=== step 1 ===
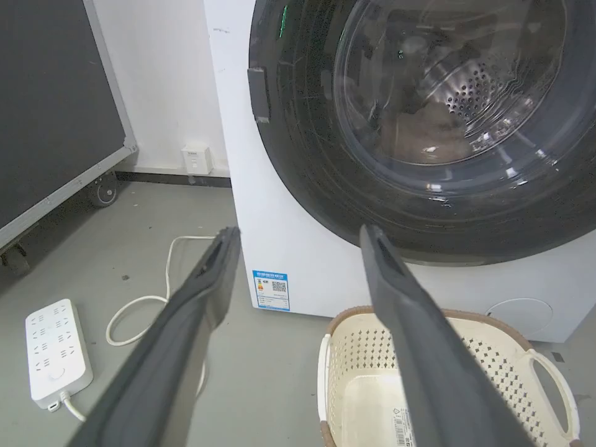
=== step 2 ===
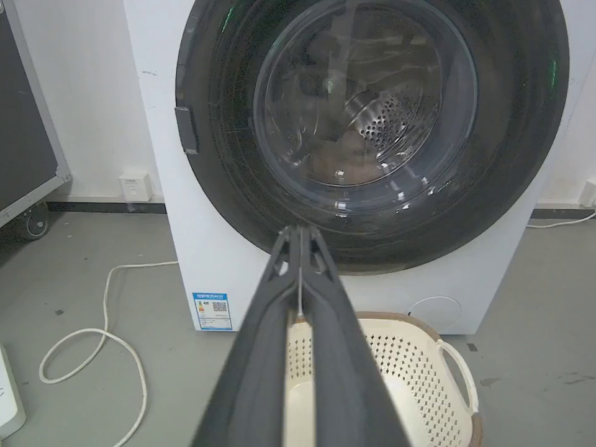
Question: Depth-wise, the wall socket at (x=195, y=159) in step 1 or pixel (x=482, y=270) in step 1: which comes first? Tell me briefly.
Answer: Pixel (x=482, y=270) in step 1 is in front.

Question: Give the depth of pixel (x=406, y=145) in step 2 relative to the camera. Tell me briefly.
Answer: Looks like 47.4 centimeters.

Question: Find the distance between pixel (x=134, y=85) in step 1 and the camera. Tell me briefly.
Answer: Its depth is about 100.3 centimeters.

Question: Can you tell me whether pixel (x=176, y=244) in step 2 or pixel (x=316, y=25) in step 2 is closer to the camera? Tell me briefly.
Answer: Pixel (x=316, y=25) in step 2 is the nearer one.

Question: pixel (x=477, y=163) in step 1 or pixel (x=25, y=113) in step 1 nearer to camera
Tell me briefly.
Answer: Should be pixel (x=477, y=163) in step 1.

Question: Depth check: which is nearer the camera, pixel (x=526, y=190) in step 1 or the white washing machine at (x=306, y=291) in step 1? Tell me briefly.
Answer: The nearer one is pixel (x=526, y=190) in step 1.

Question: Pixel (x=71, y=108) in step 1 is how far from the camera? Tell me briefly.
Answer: Depth: 84.6 centimeters.

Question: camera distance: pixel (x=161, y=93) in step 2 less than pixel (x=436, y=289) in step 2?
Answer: yes

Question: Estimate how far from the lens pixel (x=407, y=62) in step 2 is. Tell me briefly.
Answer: 40.4 centimeters.

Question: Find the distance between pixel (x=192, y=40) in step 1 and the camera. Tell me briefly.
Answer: Maybe 88.6 centimeters.

